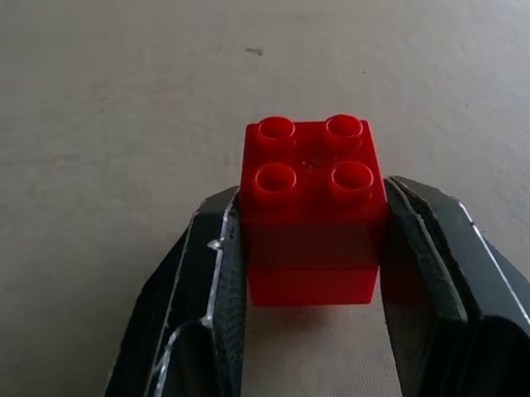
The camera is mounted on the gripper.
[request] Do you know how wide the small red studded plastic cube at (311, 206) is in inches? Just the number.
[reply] 1.1
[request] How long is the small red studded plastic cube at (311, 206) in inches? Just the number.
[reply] 1.8
